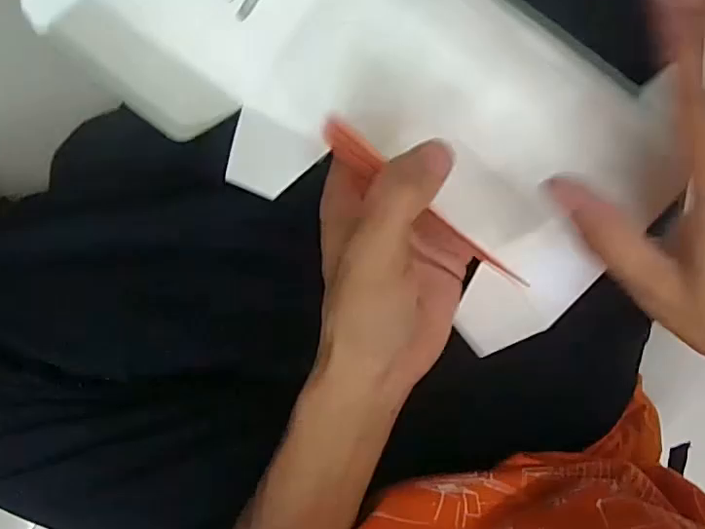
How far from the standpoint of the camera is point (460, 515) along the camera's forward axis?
0.319 meters

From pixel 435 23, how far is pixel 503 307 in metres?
0.138

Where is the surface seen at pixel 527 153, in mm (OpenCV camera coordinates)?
(79, -50, 259)

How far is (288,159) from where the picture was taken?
0.890ft

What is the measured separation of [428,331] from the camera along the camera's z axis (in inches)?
10.80

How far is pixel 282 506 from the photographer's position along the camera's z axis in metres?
0.280

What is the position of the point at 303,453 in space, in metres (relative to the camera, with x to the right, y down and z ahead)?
(-0.024, 0.088, 0.271)

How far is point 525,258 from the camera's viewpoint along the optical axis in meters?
0.274

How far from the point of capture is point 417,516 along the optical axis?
31.5 centimetres

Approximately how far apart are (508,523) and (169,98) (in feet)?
0.928

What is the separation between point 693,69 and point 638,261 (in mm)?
75

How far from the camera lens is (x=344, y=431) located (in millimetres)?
267

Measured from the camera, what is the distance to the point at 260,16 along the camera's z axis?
257mm

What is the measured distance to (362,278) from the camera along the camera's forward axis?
0.756ft

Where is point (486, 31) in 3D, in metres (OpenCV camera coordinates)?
(0.056, -0.102, 0.241)
